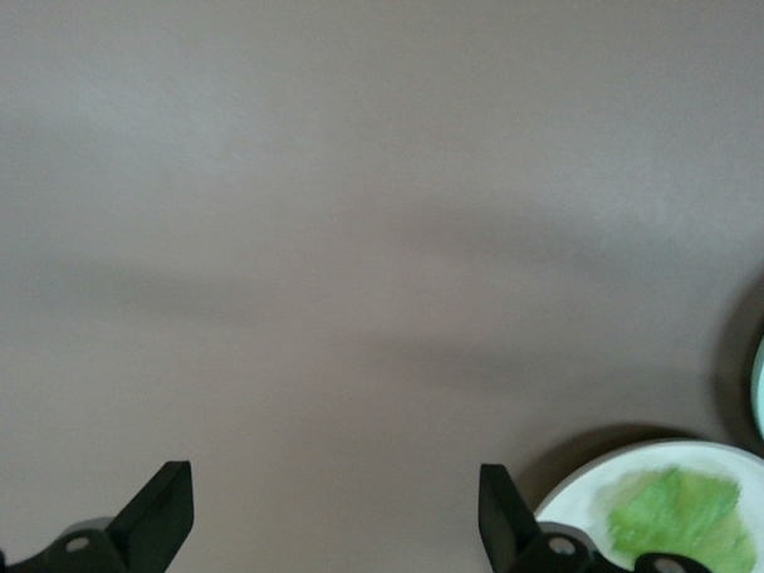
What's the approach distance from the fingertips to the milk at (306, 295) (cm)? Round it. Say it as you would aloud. Not in the image.
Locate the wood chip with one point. Not in this picture.
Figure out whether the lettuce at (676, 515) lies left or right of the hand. Right.
